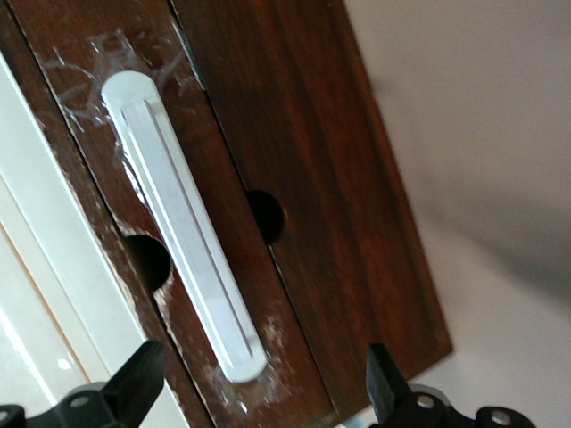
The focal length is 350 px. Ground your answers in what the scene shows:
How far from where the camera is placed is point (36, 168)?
19.5 centimetres

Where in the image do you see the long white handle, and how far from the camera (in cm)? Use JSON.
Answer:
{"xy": [183, 223], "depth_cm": 20.7}

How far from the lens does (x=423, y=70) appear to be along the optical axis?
0.208m

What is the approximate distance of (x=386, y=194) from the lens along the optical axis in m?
0.268

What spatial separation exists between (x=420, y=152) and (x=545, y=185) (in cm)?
8.7

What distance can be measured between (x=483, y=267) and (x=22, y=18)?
31.0 cm

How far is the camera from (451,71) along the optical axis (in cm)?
19.0

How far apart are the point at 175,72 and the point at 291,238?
0.429 ft

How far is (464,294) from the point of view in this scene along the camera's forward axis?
0.260 m

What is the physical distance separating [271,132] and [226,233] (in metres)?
0.074

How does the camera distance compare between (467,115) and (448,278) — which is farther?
(448,278)

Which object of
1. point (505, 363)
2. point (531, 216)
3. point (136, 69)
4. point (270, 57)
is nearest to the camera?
point (531, 216)

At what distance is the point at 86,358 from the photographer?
214 mm

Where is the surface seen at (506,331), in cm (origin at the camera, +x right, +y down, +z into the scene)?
(14.9, 7.7, 23.5)

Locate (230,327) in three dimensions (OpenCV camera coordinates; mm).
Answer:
(-37, 71, 224)

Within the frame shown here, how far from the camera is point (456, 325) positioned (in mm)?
287

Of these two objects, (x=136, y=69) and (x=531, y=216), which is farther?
(x=136, y=69)

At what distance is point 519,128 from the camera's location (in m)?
0.167
